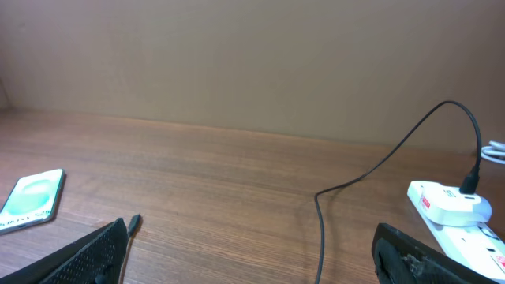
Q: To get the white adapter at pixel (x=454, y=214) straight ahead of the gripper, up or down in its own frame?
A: down
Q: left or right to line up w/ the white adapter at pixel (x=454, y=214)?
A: right
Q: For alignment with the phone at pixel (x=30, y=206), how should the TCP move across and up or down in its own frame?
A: 33.2 cm to the left; 17.6 cm down
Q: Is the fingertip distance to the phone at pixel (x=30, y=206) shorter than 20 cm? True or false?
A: false
